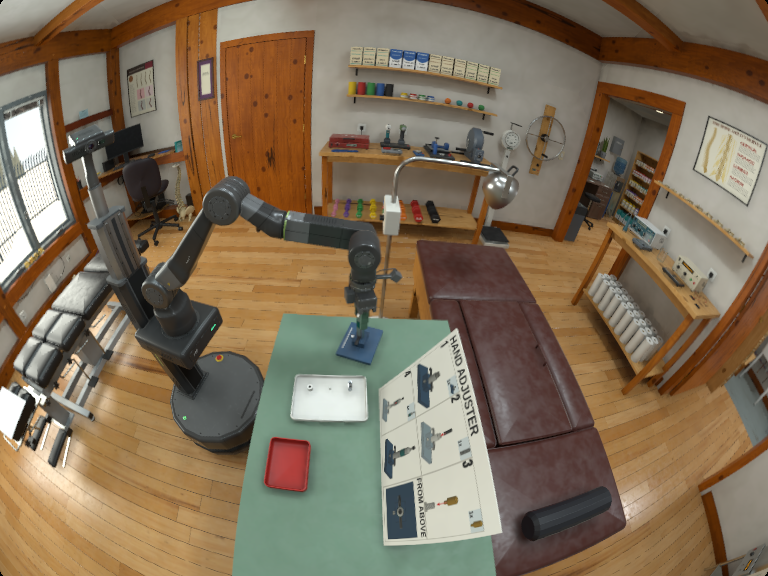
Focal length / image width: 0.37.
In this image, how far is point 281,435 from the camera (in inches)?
24.75

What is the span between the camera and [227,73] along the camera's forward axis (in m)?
2.103

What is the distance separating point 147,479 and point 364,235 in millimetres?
1728

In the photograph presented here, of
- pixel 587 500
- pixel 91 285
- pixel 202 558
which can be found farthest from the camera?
pixel 91 285

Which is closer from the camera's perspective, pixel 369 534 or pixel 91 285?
pixel 369 534

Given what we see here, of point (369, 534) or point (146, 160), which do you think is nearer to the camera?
point (369, 534)

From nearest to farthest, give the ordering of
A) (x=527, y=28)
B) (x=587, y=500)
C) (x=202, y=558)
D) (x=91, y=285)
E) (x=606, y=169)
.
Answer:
(x=587, y=500) < (x=202, y=558) < (x=91, y=285) < (x=527, y=28) < (x=606, y=169)

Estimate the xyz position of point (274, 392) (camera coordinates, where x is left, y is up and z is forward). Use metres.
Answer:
(0.303, -0.289, 0.722)

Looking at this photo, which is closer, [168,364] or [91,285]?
[168,364]

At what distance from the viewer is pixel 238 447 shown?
3.770 ft

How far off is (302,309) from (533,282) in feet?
7.187

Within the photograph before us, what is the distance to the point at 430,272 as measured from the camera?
1519 mm

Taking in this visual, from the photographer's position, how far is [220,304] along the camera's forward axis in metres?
2.030

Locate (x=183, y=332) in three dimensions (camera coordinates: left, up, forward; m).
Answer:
(0.702, -0.156, 0.831)

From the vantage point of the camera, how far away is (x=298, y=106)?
96.59 inches

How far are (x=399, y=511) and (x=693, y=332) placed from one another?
244.5 centimetres

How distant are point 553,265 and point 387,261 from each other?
2.398 meters

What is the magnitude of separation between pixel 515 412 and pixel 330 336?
711mm

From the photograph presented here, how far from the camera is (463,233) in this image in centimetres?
325.4

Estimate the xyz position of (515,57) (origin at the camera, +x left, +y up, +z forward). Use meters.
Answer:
(-1.369, 2.399, 2.097)

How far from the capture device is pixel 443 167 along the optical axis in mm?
2475

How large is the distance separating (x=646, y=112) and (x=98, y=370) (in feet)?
26.670

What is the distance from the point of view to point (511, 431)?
844mm
